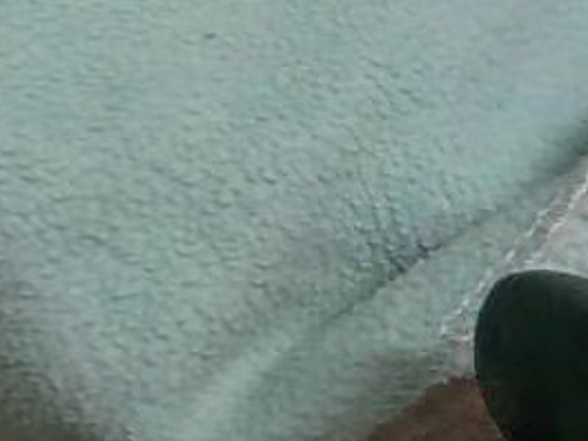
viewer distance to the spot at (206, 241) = 0.12 m
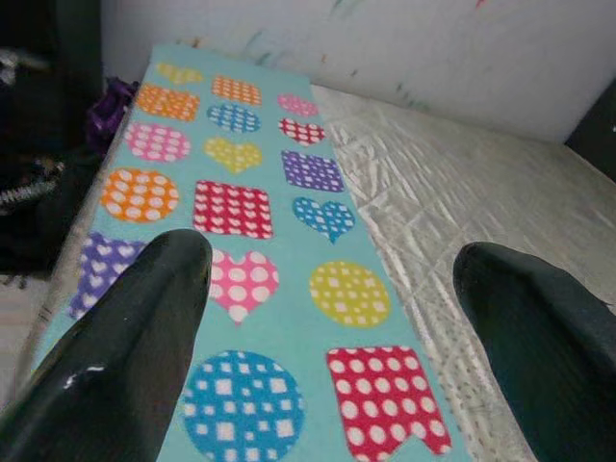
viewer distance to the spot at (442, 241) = 0.82 m
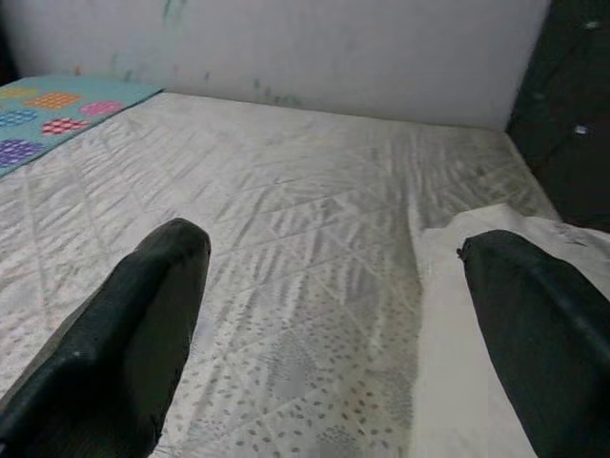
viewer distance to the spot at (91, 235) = 0.70 m
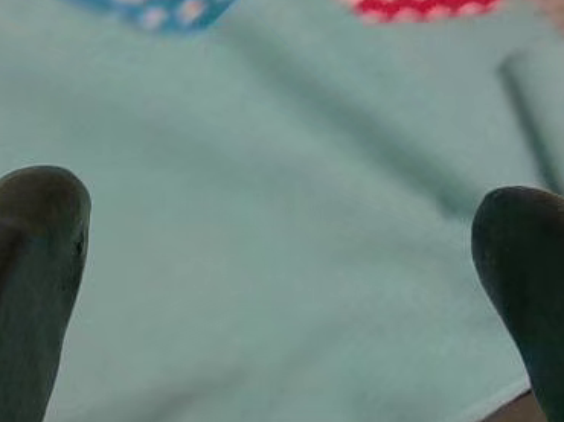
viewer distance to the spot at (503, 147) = 0.30 m
